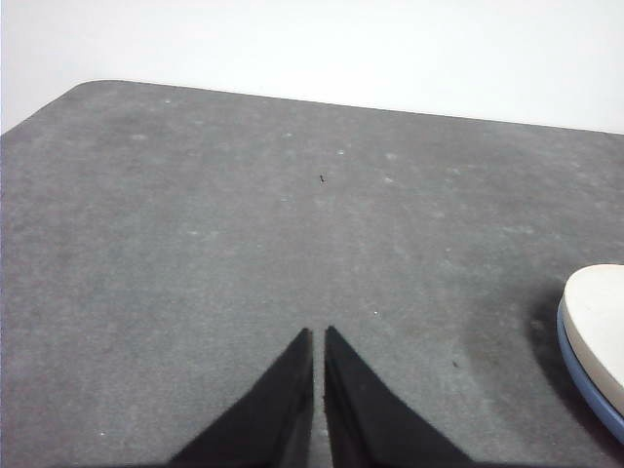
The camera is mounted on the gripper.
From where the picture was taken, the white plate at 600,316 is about 27.0cm away.
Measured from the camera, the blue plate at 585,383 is 24.2cm away.
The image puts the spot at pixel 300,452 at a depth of 9.8cm.
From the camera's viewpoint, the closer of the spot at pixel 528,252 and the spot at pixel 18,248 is the spot at pixel 18,248.
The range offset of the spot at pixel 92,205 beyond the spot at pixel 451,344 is 8.7cm.
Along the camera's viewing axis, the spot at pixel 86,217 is 36.3cm out.
